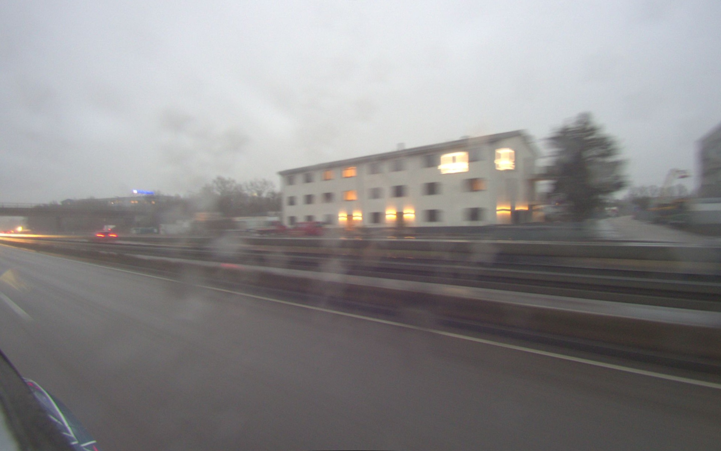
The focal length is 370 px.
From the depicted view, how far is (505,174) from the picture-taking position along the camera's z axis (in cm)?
3755

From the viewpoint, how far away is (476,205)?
37.4m

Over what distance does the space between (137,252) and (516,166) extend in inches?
1454

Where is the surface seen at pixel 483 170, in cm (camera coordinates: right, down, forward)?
(1259, -507, 3677)

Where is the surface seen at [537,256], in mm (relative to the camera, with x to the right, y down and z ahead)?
(2748, 475, 5625)

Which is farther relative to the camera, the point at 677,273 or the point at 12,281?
the point at 12,281

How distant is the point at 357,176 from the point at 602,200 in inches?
1022

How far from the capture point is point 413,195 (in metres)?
41.9

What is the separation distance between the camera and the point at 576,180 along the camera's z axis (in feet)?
103

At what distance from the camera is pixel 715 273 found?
183 inches

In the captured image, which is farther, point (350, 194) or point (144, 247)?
point (350, 194)

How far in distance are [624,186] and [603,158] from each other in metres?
3.67

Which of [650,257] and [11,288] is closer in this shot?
[650,257]

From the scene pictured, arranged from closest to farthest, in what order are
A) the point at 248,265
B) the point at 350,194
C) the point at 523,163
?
the point at 248,265, the point at 523,163, the point at 350,194

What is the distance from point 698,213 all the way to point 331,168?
129 ft

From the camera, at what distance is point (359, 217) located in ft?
154

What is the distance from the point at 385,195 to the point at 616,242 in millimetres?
39420

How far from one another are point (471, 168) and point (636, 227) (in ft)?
112

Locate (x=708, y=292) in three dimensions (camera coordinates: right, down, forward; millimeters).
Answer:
(4000, 751, 4239)

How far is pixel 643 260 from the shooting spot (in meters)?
4.83

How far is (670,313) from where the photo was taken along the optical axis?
15.4 ft

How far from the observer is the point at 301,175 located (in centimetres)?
5345

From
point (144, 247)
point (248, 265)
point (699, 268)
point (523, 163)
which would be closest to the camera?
point (699, 268)
